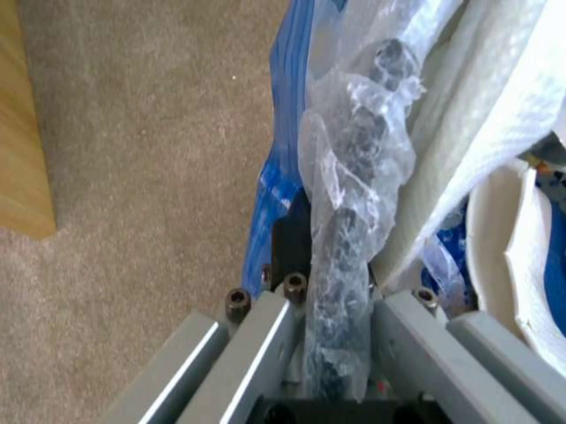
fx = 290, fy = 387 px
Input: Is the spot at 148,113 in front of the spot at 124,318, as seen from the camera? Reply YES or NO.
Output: NO.
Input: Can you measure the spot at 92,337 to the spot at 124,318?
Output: 1.7 inches.
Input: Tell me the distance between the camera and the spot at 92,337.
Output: 15.4 inches.
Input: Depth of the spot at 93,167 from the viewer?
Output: 17.5 inches.
